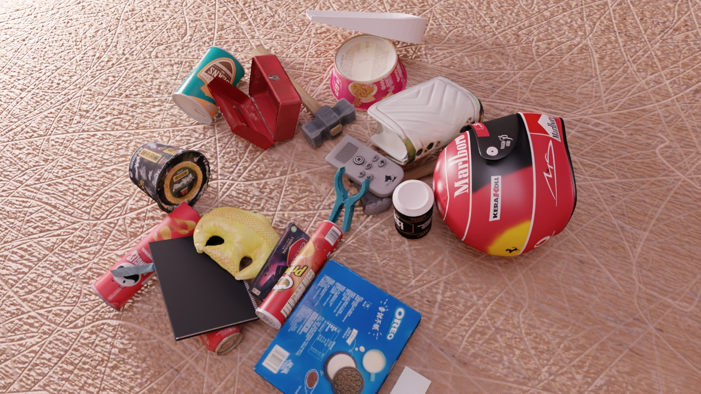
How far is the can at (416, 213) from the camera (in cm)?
92.3
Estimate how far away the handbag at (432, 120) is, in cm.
100.3
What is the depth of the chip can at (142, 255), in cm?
97.9
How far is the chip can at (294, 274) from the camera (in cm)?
91.8
